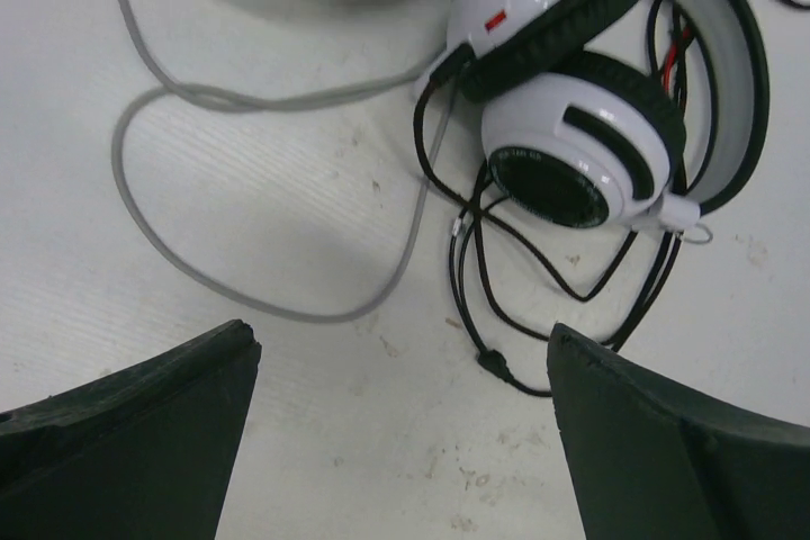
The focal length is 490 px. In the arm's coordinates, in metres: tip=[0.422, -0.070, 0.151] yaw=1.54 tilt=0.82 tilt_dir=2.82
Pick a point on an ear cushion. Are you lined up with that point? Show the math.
Ear cushion: at (601, 70)
Spot straight below the gripper: (336, 280)
Offset right in the image: about 0.101 m
Offset up in the image: about 0.099 m
Image right, in the arm's axes = (cos(yaw), sin(yaw)) = (cos(1.54), sin(1.54)) = (0.031, 1.000)
Image up, in the arm's axes = (-sin(yaw), cos(yaw)) = (-1.000, 0.031)
Move = offset right * image right + offset up * image up = 0.101 * (0.031, 1.000) + 0.099 * (-1.000, 0.031) = (-0.096, 0.104) m
Target = tip + move = (0.422, -0.070) + (-0.096, 0.104) = (0.326, 0.034) m
Length of the move = sqrt((-0.096)^2 + 0.104^2) = 0.142 m
Lined up (within 0.02 m)? 0.142 >= 0.02, so no
